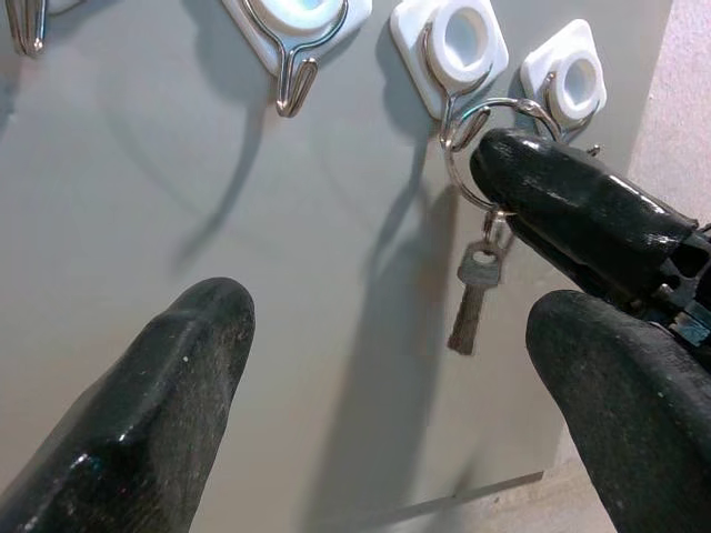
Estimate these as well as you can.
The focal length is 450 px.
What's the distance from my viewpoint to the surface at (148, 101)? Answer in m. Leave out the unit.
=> 0.118
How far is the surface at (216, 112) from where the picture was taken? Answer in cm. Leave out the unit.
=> 12.7
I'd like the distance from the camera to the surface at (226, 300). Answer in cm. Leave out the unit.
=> 8.6
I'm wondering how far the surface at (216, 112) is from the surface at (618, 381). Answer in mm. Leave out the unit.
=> 116
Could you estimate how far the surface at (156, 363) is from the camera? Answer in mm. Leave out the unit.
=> 63
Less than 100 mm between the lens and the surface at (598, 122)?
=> no
